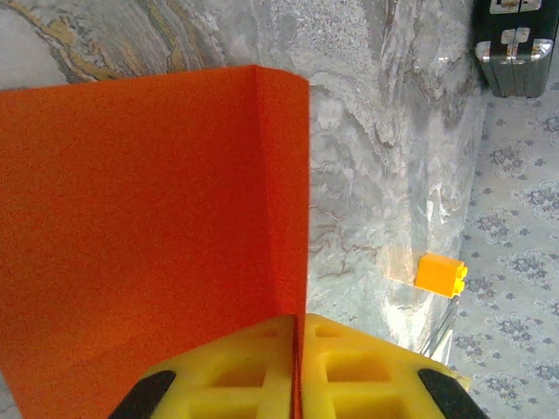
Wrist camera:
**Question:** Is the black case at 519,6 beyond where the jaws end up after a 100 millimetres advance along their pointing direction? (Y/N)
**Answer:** Y

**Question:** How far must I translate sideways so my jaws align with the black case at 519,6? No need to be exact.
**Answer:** Right by 208 millimetres

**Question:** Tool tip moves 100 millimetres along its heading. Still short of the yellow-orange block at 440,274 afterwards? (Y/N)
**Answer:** Y

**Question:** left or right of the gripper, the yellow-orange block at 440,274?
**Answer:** Right

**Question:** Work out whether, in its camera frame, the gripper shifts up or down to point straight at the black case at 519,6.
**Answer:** Up

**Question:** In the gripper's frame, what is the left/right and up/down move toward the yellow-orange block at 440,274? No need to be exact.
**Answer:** Right by 148 millimetres, down by 157 millimetres

